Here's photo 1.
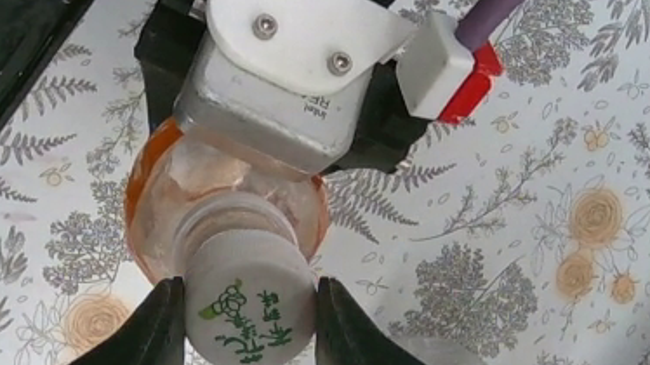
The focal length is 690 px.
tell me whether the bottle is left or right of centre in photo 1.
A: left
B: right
A
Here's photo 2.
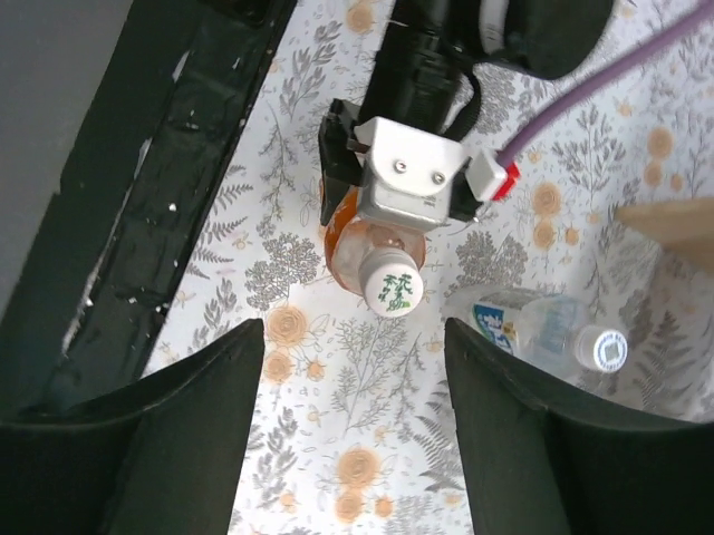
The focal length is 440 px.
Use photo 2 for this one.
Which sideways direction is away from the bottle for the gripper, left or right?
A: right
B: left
B
